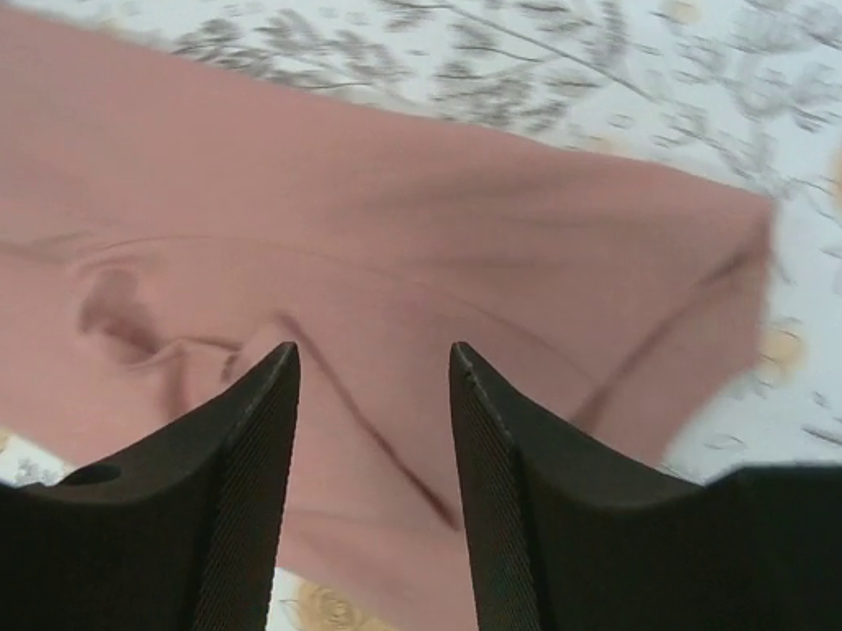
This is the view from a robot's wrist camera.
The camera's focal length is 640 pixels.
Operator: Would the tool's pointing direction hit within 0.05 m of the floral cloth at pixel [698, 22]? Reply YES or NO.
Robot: NO.
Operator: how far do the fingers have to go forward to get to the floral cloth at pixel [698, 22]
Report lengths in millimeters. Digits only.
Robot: 129
